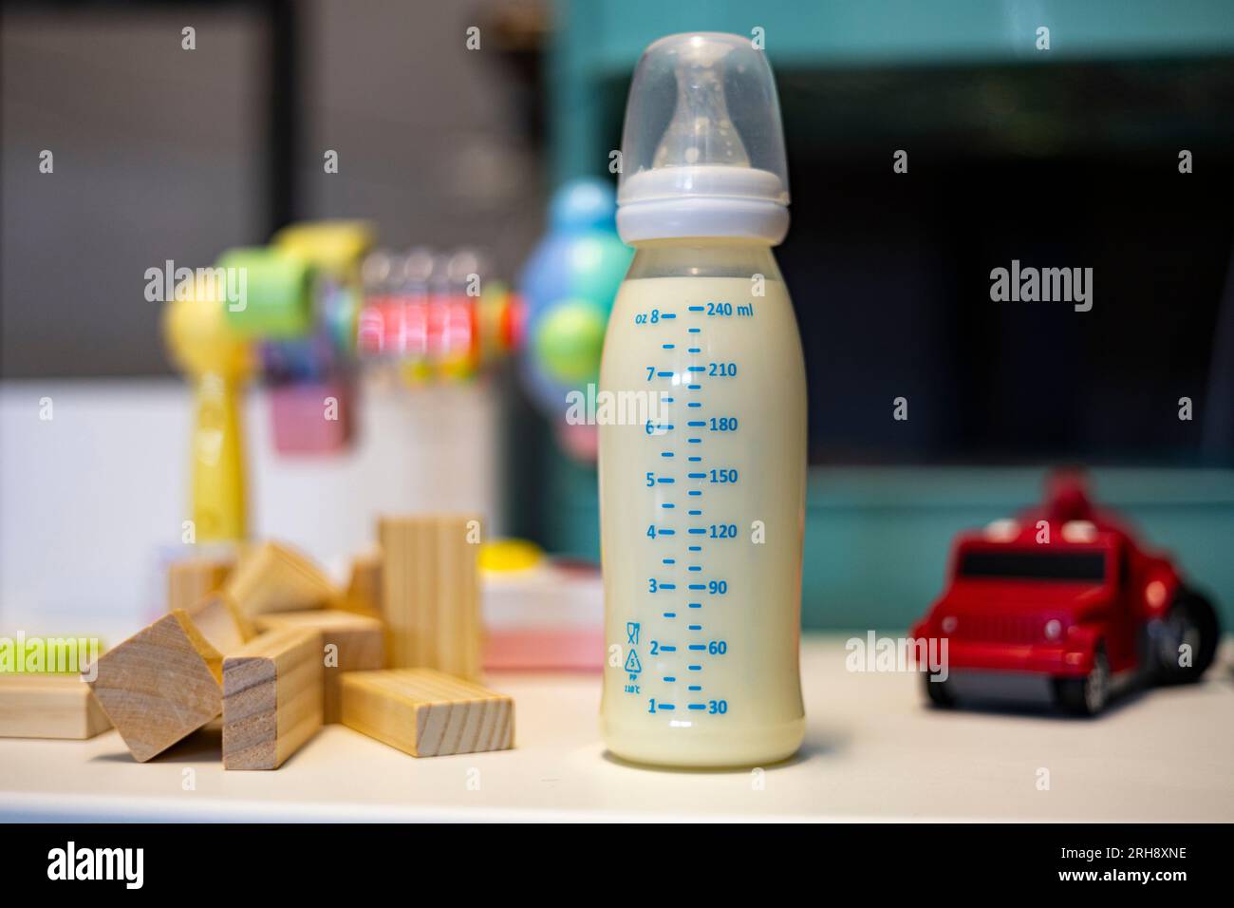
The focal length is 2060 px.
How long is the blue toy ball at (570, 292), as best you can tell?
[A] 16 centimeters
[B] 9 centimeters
B
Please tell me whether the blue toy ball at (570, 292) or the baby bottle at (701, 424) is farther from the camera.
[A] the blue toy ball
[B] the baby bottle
A
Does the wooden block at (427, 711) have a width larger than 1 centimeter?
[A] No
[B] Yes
B
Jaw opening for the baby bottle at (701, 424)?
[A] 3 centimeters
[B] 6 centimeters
B
